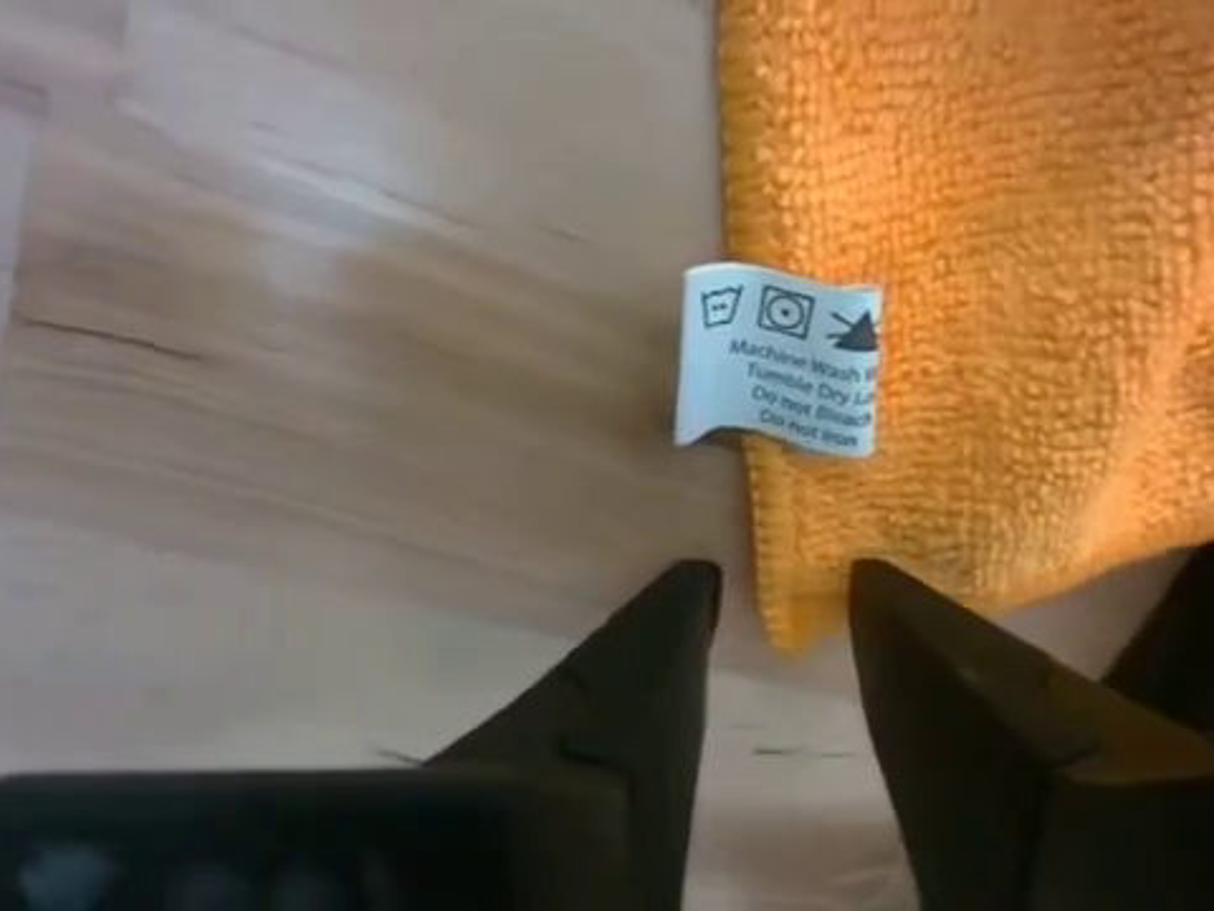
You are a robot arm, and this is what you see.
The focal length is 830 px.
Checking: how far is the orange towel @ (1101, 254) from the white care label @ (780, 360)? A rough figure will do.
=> About 3 centimetres
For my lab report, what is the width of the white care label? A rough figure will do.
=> About 2 centimetres
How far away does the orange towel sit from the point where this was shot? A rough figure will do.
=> About 8 centimetres
